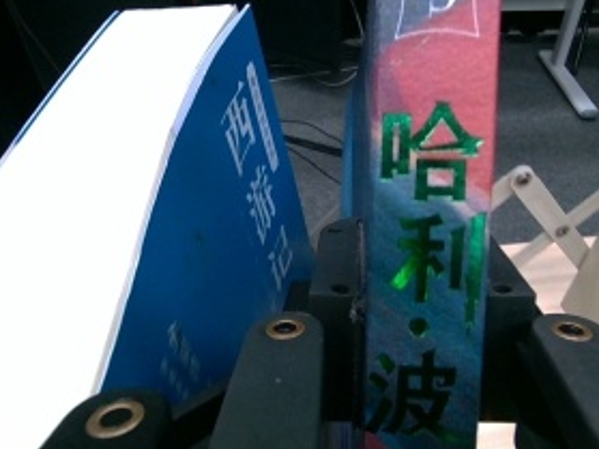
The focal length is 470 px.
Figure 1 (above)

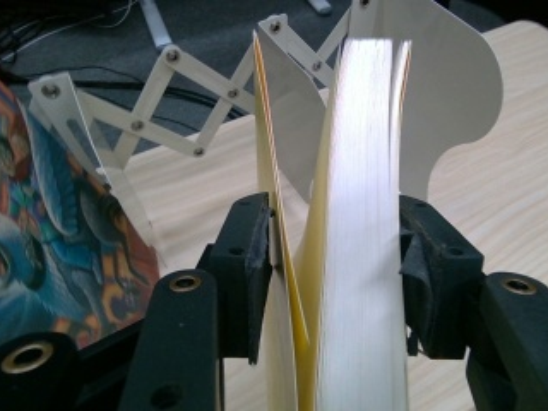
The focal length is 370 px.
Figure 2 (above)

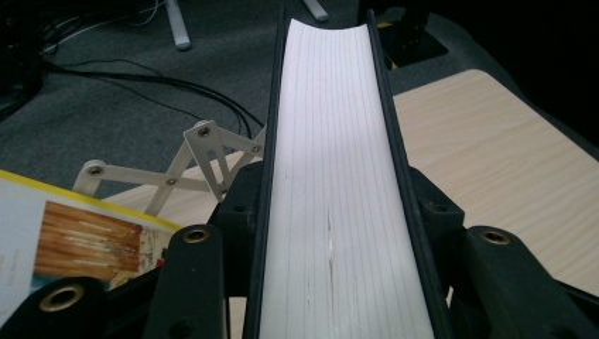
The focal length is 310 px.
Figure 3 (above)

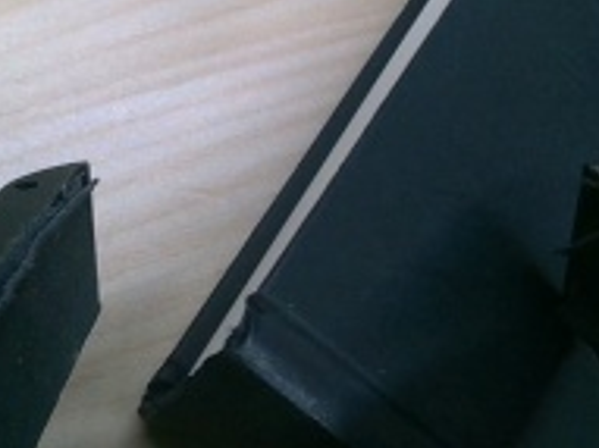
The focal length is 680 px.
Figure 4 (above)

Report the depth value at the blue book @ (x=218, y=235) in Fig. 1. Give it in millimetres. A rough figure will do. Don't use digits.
one hundred thirty-five millimetres

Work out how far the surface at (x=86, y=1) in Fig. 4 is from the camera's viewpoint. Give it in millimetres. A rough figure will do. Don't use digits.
one hundred thirty-seven millimetres

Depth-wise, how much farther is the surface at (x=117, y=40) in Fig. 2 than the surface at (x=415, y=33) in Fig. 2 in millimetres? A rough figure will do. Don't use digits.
one thousand three hundred seventy-one millimetres

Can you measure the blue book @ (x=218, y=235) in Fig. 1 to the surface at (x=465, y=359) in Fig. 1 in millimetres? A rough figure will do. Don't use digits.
eighty-four millimetres

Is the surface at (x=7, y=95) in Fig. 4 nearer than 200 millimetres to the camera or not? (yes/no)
yes

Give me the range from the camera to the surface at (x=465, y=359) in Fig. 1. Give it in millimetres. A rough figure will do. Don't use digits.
sixty-seven millimetres

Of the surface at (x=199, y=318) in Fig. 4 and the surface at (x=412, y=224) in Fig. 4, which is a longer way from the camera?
the surface at (x=199, y=318) in Fig. 4

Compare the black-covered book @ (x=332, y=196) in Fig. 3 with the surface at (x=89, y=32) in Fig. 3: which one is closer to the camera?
the black-covered book @ (x=332, y=196) in Fig. 3

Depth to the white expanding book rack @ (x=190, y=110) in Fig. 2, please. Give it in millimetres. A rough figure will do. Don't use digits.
one thousand three hundred seventy millimetres

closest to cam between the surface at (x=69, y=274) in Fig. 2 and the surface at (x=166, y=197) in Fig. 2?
the surface at (x=69, y=274) in Fig. 2

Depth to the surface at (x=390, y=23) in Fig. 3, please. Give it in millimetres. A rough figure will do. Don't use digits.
one thousand five hundred seventy-eight millimetres

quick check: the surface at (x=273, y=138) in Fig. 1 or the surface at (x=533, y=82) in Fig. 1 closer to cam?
the surface at (x=273, y=138) in Fig. 1

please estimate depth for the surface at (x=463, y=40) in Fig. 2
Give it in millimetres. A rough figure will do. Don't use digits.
two hundred twenty-four millimetres

